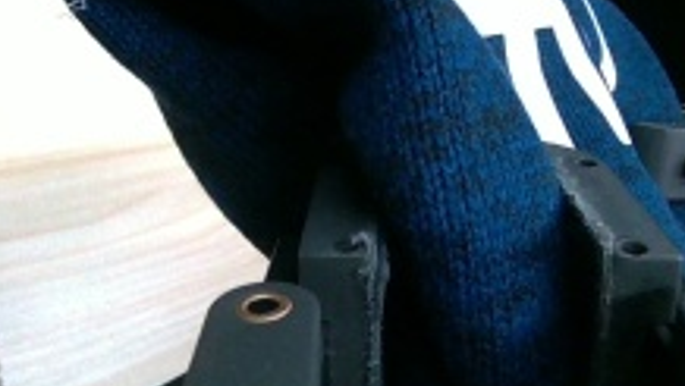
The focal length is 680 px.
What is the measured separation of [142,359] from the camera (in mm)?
325

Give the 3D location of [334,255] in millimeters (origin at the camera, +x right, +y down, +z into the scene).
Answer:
(-1, 7, 76)

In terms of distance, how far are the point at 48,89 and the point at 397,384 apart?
359 millimetres

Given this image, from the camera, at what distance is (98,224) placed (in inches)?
13.99

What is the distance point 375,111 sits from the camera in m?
0.08

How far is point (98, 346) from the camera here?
317mm

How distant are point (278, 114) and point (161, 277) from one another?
0.28 meters

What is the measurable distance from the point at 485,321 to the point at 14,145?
1.092 feet

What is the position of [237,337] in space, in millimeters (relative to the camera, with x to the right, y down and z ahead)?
(-10, 14, 67)

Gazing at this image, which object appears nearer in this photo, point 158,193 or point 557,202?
point 557,202

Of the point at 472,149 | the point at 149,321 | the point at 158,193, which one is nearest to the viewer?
the point at 472,149

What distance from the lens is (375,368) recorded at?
7.9 centimetres

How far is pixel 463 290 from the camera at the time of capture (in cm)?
7.9

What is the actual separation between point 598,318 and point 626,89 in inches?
6.61

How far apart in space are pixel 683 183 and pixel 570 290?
0.15m

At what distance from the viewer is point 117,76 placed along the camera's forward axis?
0.43 metres

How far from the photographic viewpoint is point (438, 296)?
0.262 ft

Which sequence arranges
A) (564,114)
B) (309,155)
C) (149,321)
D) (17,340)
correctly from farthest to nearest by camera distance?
(149,321)
(17,340)
(564,114)
(309,155)

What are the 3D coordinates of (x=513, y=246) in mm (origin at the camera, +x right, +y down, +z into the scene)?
(20, 6, 79)

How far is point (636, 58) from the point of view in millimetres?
227

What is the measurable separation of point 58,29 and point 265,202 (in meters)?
0.37

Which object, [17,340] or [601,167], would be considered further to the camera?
[17,340]

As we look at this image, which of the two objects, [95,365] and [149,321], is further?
[149,321]
